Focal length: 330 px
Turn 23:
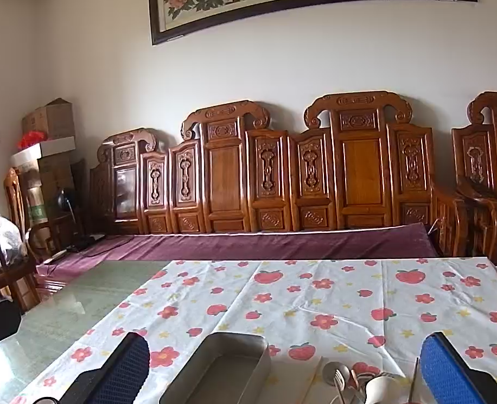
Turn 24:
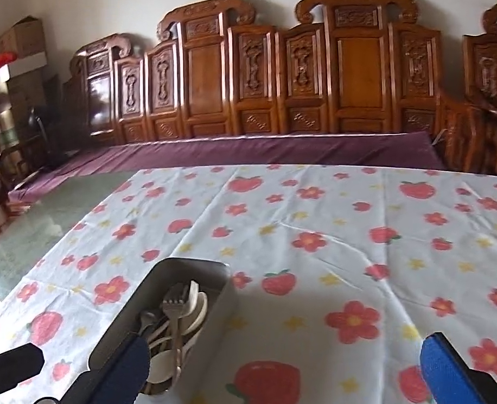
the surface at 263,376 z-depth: 1 ft
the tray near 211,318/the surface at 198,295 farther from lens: The surface at 198,295
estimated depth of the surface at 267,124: 5 ft
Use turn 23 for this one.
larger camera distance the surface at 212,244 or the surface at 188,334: The surface at 212,244
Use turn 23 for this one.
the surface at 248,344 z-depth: 2 ft
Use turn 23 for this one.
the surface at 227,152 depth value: 6 ft
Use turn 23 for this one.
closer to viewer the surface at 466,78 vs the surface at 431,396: The surface at 431,396
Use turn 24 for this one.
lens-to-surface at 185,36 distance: 5 ft
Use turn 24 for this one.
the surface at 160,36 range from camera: 5 ft
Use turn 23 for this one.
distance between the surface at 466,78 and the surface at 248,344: 5 ft
